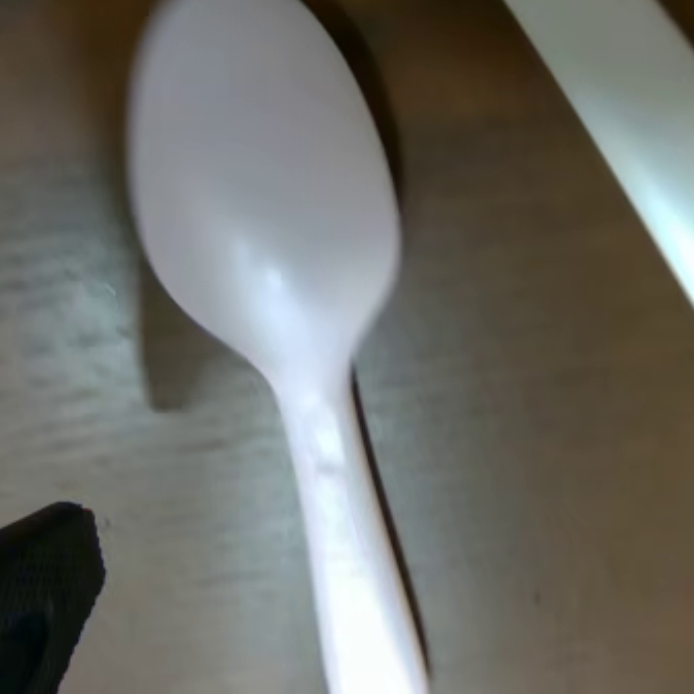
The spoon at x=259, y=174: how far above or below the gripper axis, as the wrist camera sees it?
It's 2.1 in up.
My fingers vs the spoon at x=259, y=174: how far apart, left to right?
Should be 0.7 in to the left.
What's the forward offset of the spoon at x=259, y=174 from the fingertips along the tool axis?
Around 0.5 in forward.
